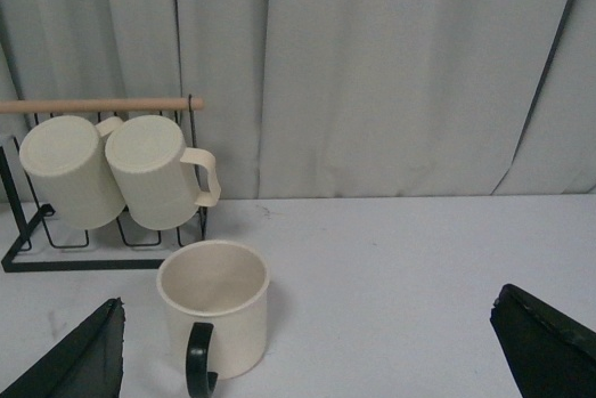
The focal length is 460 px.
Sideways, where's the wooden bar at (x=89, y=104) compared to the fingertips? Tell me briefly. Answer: 18.4cm left to line up with the wooden bar at (x=89, y=104).
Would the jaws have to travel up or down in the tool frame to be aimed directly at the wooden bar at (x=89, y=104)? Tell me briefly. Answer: Move down.
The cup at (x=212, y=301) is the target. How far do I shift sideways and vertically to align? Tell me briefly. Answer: Go 5.0cm left and 24.6cm down.
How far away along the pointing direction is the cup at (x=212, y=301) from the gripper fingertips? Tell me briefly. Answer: 26.6cm more.
